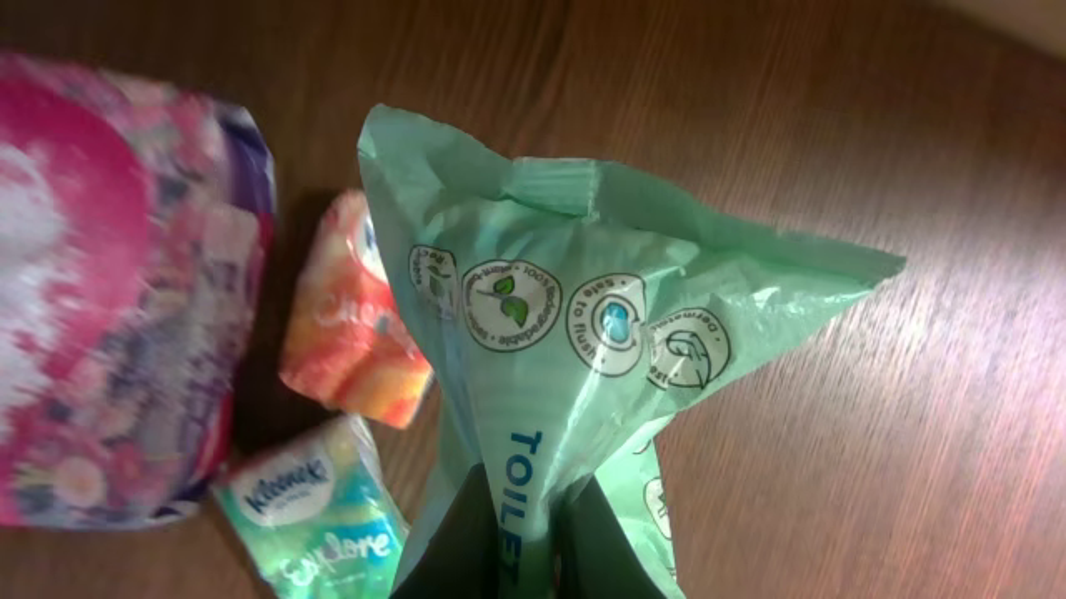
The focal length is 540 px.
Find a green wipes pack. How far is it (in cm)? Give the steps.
Location: (305, 499)
Edges: (253, 560), (386, 495)
Apparent size = sqrt((386 - 253)**2 + (560 - 495)**2) = 148 px
True size ~ 5.1 cm
Depth = focal length * true size / apparent size = 540 * 5.1 / 148 = 18.6 cm
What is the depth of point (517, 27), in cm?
21.5
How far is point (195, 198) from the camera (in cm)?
15.1
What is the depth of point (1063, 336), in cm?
26.3
